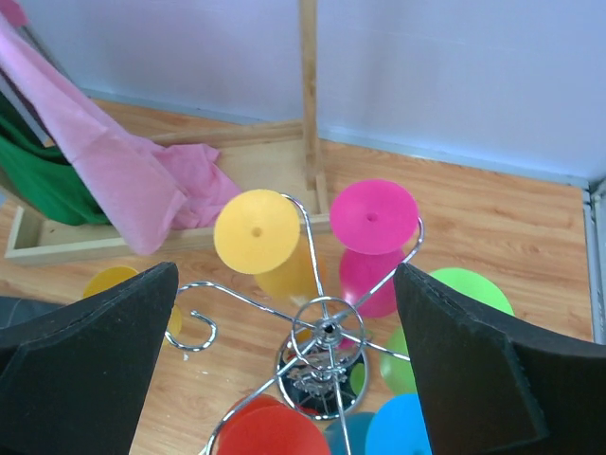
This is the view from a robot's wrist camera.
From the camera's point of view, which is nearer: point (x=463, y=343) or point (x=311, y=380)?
point (x=463, y=343)
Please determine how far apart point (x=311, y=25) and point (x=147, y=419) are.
58.9 centimeters
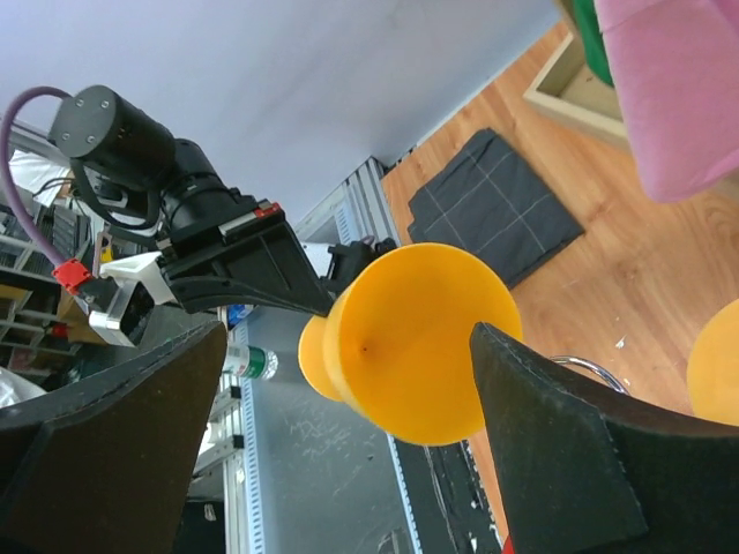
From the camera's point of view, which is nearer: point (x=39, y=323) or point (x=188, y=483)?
point (x=188, y=483)
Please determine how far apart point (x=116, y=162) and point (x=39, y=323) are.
465.7 centimeters
